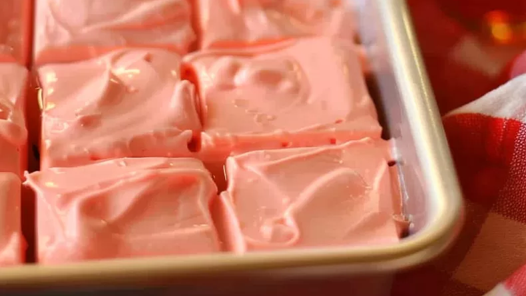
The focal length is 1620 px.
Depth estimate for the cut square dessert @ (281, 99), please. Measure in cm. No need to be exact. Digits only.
50

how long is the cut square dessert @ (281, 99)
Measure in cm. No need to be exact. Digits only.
5

